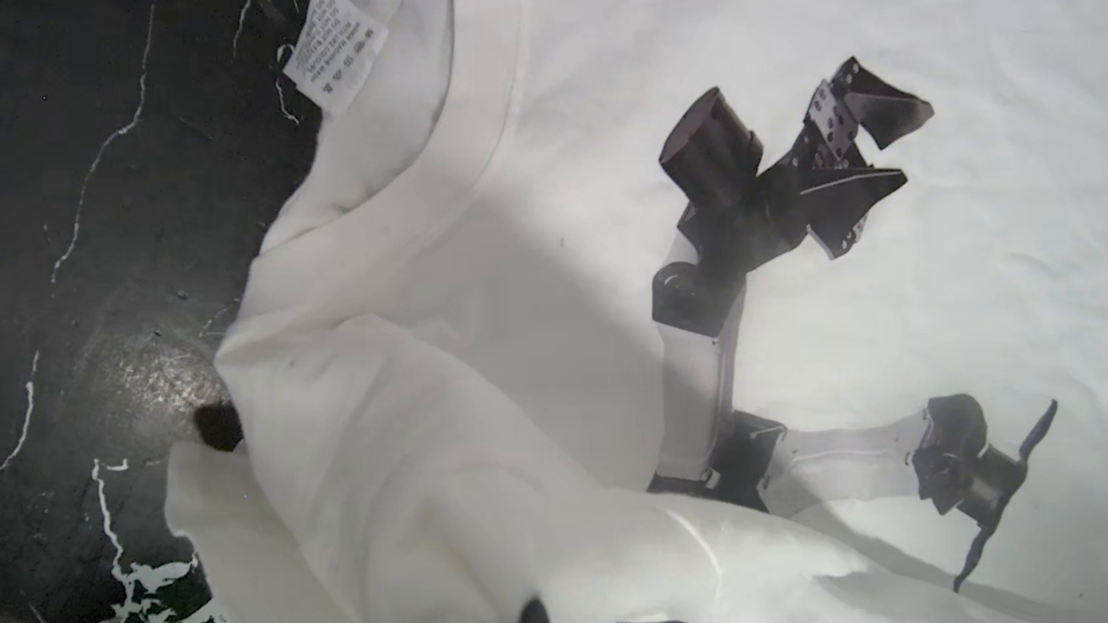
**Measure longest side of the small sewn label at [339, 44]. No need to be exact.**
3 cm

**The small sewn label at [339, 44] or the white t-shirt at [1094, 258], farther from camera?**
the white t-shirt

